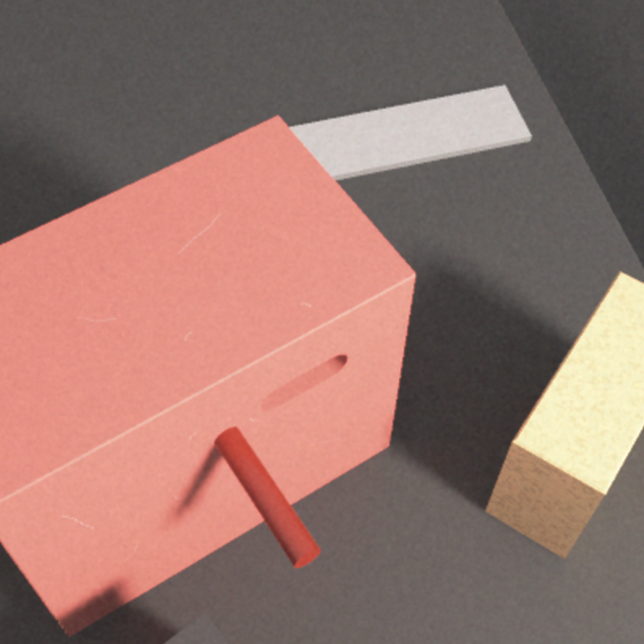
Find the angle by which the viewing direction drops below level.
about 57 deg
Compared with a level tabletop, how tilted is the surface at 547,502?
about 90 deg
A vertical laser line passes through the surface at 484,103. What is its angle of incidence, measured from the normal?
about 0 deg
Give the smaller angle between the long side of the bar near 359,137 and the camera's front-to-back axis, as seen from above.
about 74 deg
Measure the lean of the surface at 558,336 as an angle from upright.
about 90 deg
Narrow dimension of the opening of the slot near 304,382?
about 0.4in
